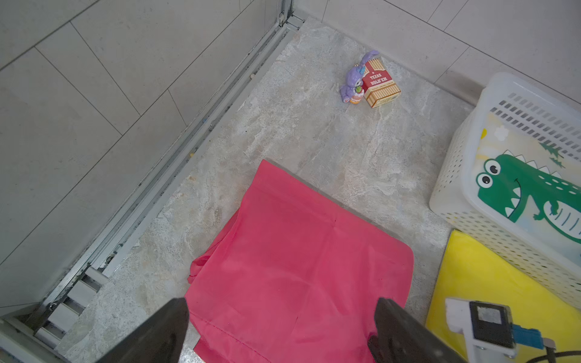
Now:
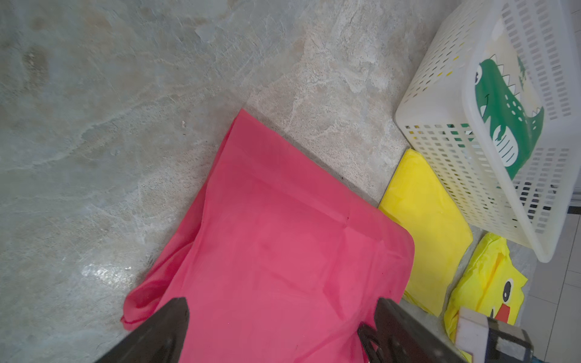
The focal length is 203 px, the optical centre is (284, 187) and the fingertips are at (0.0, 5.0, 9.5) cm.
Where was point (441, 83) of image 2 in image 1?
[452, 183]
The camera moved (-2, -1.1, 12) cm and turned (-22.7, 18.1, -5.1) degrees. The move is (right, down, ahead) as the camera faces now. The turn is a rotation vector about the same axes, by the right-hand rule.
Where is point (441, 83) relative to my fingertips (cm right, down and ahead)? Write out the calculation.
Same point in image 1: (452, 183)
Lens distortion: small
Corrected for the turn = (452, 183) rotated by (22.7, -18.1, 5.1) degrees = (374, 117)
Disparity in x = 374 − 441 = -67 px
Pixels from centre = 374 − 284 = 90 px
Depth = (focal length × move right − pixels from centre × move ahead) ÷ disparity = (203 × (-2) − 90 × 12) ÷ (-67) = (-406 − 1080) ÷ (-67) = -1486 ÷ (-67) = 22.2 cm
Right of the camera ≈ 17.2 cm
Down from the camera ≈ -10.7 cm
Offset = (right, down, depth) − fingertips = (17.2, -10.7, 22.2) − (0.0, 5.0, 9.5) = (17.2, -15.7, 12.7) cm
Is that point where the fingertips would close? no
